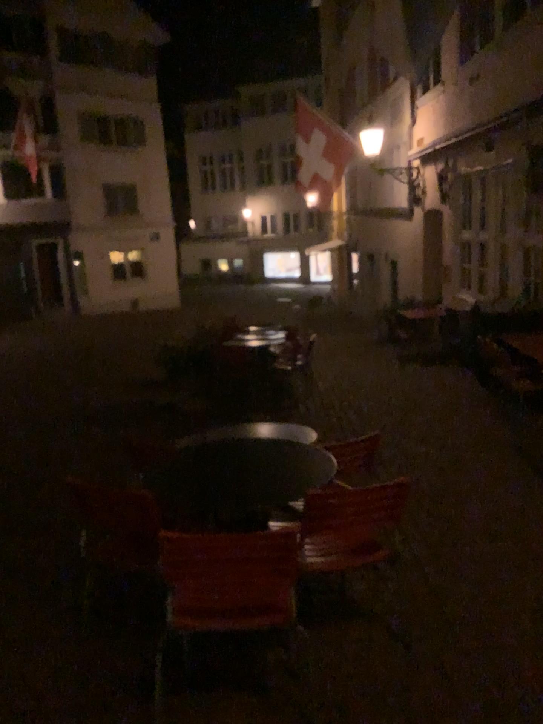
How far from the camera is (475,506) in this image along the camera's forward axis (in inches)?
154

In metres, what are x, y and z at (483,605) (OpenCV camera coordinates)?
(0.98, 1.15, 2.80)

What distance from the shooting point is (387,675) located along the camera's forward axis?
2344 mm

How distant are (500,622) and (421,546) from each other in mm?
780

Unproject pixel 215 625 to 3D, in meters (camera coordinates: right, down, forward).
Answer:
(-0.18, 0.90, 2.03)

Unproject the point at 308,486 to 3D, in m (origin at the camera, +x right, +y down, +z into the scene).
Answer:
(0.15, 0.51, 2.36)

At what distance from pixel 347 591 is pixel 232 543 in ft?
4.37

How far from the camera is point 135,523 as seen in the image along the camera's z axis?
235 cm

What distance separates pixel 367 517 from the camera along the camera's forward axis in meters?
2.40

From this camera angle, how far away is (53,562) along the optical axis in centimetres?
330

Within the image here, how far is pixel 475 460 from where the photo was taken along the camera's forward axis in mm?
4727

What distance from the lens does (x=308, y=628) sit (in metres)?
2.67

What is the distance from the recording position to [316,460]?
255cm

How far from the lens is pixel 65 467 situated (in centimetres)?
494

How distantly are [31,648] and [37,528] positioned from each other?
1.28 meters
